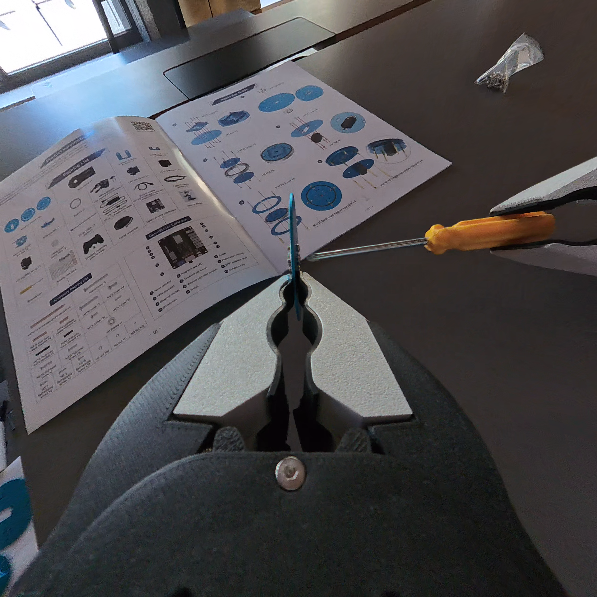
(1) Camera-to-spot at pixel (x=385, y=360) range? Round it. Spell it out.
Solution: Eight centimetres.
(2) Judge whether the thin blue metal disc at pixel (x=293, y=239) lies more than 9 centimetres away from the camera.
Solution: Yep.
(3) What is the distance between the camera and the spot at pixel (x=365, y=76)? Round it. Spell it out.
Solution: Thirty-three centimetres.
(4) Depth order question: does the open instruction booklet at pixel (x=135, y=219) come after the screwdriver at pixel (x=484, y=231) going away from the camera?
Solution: Yep.
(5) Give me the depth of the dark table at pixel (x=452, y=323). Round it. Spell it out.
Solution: Nineteen centimetres.
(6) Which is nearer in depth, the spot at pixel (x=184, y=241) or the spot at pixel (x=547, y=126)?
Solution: The spot at pixel (x=184, y=241).
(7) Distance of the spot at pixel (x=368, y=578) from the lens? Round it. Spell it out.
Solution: Four centimetres.
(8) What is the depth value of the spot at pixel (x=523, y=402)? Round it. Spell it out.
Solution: Sixteen centimetres.
